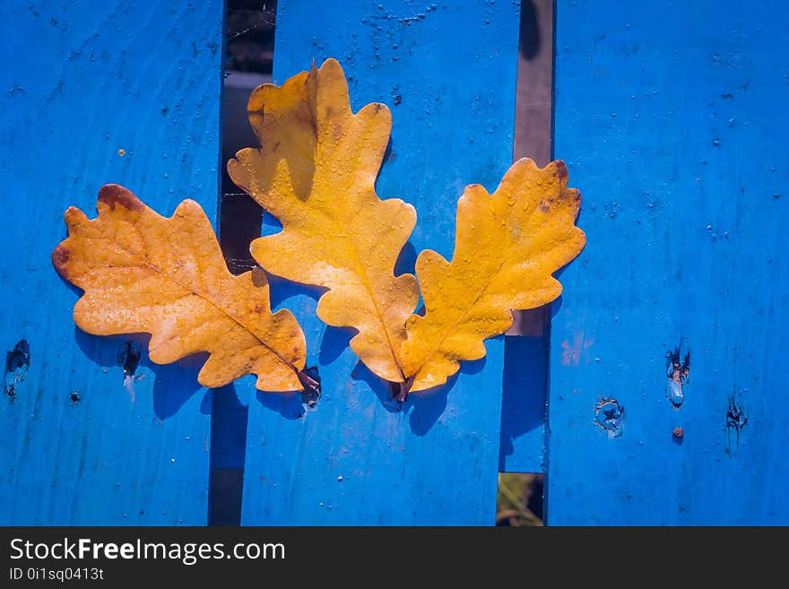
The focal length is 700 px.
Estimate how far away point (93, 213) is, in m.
0.228
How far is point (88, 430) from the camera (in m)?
0.231
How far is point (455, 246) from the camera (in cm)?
22.9
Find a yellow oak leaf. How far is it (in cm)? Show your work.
Location: (330, 207)
Edge pixels: (287, 81), (392, 379)
Apparent span = √((392 − 287)² + (379 − 81)²) = 316 px
Actual span ≈ 10.2 cm
Depth = focal length × actual span / apparent span = 700 × 10.2 / 316 = 22.6 cm
